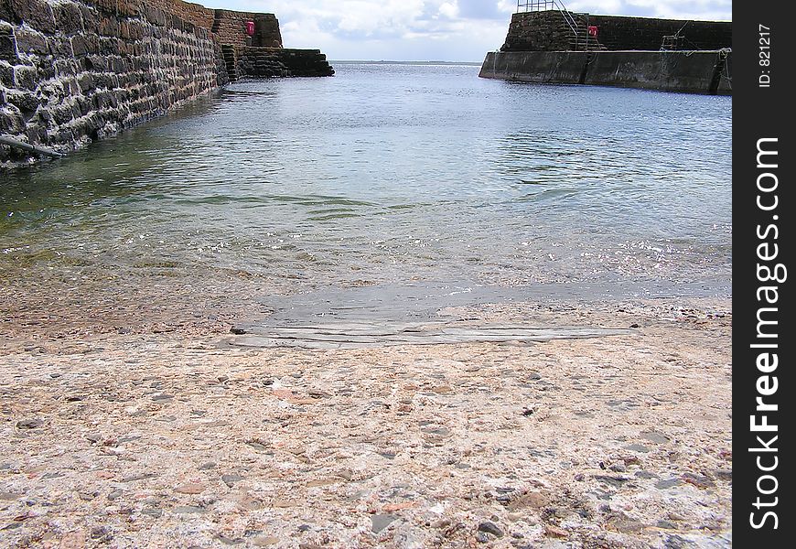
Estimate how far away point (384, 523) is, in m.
1.343
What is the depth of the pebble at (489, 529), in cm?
132.2
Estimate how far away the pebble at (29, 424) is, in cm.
180.6
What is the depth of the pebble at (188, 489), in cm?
146.3
